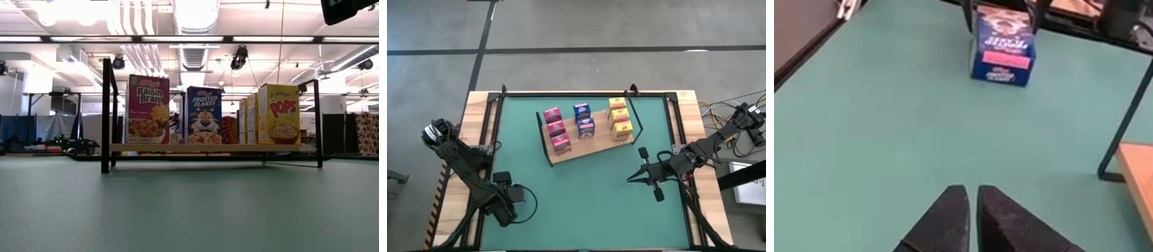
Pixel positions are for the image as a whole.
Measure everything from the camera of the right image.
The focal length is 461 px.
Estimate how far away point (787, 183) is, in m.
0.390
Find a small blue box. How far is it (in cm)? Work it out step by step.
Pixel: (1003, 42)
Edges: (974, 44), (1033, 48)
Span in pixels = sqrt((1033 - 974)^2 + (48 - 44)^2) = 59 px
Real span ≈ 7.0 cm
Depth = focal length * real span / span in pixels = 461 * 7.0 / 59 = 54.7 cm
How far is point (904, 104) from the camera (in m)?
0.500
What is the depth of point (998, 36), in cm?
55.5
